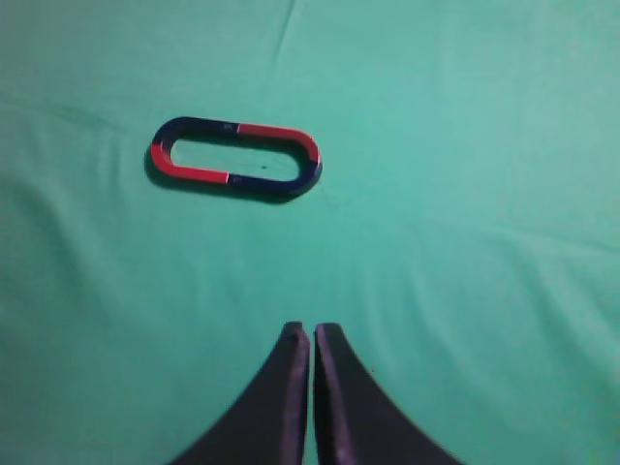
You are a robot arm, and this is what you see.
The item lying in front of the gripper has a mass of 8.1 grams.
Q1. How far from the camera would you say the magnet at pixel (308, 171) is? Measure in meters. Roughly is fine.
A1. 0.47

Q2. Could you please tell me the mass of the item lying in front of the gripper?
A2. 8.1 grams

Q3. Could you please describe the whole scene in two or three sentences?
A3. Two U-shaped pieces, each part red and part dark navy, meet end to end to form an elongated loop that looks like a pair of horseshoe magnets. They lie on a slightly wrinkled green cloth in the upper left part of the view. Two dark gripper fingers reach in from the bottom edge, and the rest of the cloth looks mostly empty.

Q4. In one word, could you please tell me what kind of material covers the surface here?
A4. Cloth

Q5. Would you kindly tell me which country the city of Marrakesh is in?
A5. Marrakesh is in Morocco.

